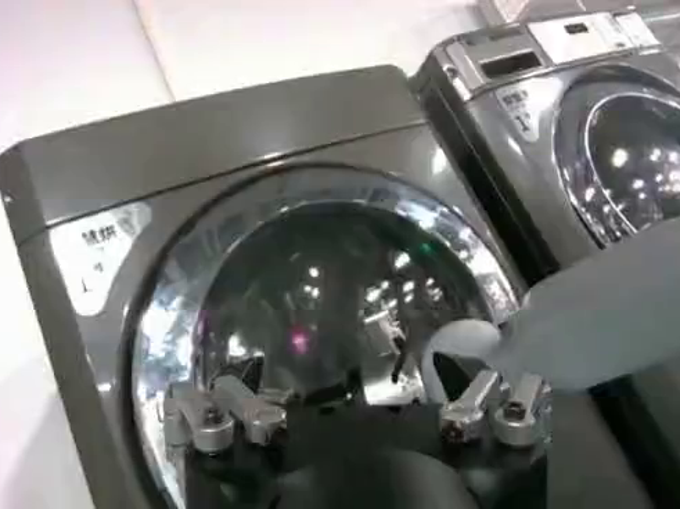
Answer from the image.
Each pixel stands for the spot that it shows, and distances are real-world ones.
| dist the point at (2, 393) to the point at (123, 197) | 0.992 m |
| nearest pick (the point at (166, 208), the point at (78, 103)) | The point at (166, 208) |
| the point at (123, 197) z distance from camera | 0.612 m |
